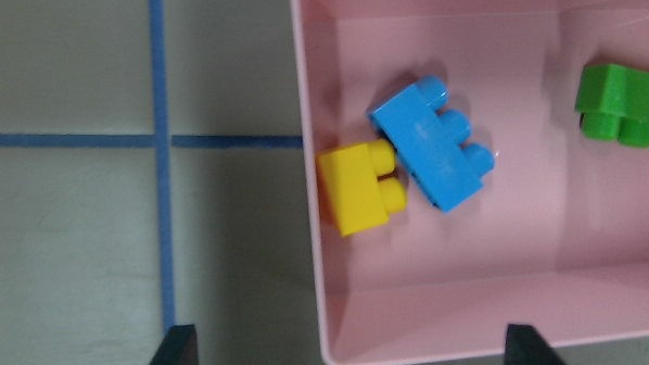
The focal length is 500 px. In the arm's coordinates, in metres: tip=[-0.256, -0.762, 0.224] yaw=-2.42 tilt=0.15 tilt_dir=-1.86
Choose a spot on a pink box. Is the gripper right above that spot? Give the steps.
Pink box: pixel (549, 250)
Going straight down, the gripper lands at: (294, 214)
Offset right in the image ≈ 0.216 m
Offset up in the image ≈ -0.039 m
Image right, in the arm's axes = (cos(yaw), sin(yaw)) = (cos(-2.42), sin(-2.42)) = (-0.751, -0.661)
Image up, in the arm's axes = (-sin(yaw), cos(yaw)) = (0.661, -0.751)
Move = offset right * image right + offset up * image up = 0.216 * (-0.751, -0.661) + (-0.039) * (0.661, -0.751) = (-0.188, -0.113) m
New position = tip + move = (-0.256, -0.762) + (-0.188, -0.113) = (-0.444, -0.875) m
Distance to move = sqrt((-0.188)^2 + (-0.113)^2) = 0.219 m
Lined up (within 0.02 m)? 0.219 >= 0.02, so no
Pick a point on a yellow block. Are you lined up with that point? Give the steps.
Yellow block: pixel (361, 198)
Going straight down, the gripper lands at: (294, 214)
Offset right in the image ≈ 0.049 m
Offset up in the image ≈ 0.016 m
Image right, in the arm's axes = (cos(yaw), sin(yaw)) = (cos(-2.42), sin(-2.42)) = (-0.751, -0.661)
Image up, in the arm's axes = (-sin(yaw), cos(yaw)) = (0.661, -0.751)
Move = offset right * image right + offset up * image up = 0.049 * (-0.751, -0.661) + 0.016 * (0.661, -0.751) = (-0.026, -0.044) m
New position = tip + move = (-0.256, -0.762) + (-0.026, -0.044) = (-0.282, -0.806) m
Distance to move = sqrt((-0.026)^2 + (-0.044)^2) = 0.051 m
Lined up (within 0.02 m)? 0.051 >= 0.02, so no
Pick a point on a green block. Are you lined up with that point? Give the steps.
Green block: pixel (618, 101)
Going straight down, the gripper lands at: (294, 214)
Offset right in the image ≈ 0.248 m
Offset up in the image ≈ 0.084 m
Image right, in the arm's axes = (cos(yaw), sin(yaw)) = (cos(-2.42), sin(-2.42)) = (-0.751, -0.661)
Image up, in the arm's axes = (-sin(yaw), cos(yaw)) = (0.661, -0.751)
Move = offset right * image right + offset up * image up = 0.248 * (-0.751, -0.661) + 0.084 * (0.661, -0.751) = (-0.131, -0.227) m
New position = tip + move = (-0.256, -0.762) + (-0.131, -0.227) = (-0.387, -0.989) m
Distance to move = sqrt((-0.131)^2 + (-0.227)^2) = 0.262 m
Lined up (within 0.02 m)? 0.262 >= 0.02, so no
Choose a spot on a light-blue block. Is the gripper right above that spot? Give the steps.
Light-blue block: pixel (427, 138)
Going straight down, the gripper lands at: (294, 214)
Offset right in the image ≈ 0.098 m
Offset up in the image ≈ 0.059 m
Image right, in the arm's axes = (cos(yaw), sin(yaw)) = (cos(-2.42), sin(-2.42)) = (-0.751, -0.661)
Image up, in the arm's axes = (-sin(yaw), cos(yaw)) = (0.661, -0.751)
Move = offset right * image right + offset up * image up = 0.098 * (-0.751, -0.661) + 0.059 * (0.661, -0.751) = (-0.035, -0.109) m
New position = tip + move = (-0.256, -0.762) + (-0.035, -0.109) = (-0.291, -0.871) m
Distance to move = sqrt((-0.035)^2 + (-0.109)^2) = 0.114 m
Lined up (within 0.02 m)? 0.114 >= 0.02, so no
